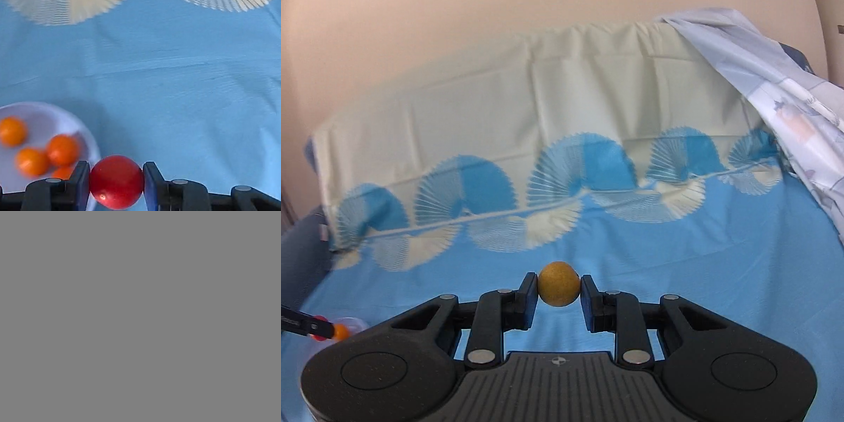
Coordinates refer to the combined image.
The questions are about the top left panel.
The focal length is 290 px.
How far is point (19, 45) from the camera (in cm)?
43.8
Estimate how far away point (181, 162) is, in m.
0.33
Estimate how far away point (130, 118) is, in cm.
36.4
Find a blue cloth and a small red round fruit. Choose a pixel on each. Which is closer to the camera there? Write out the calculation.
Blue cloth: at (203, 91), depth ≈ 37.8 cm
Small red round fruit: at (116, 178), depth ≈ 13.2 cm
Depths: 13.2 < 37.8
Closer to the camera: small red round fruit
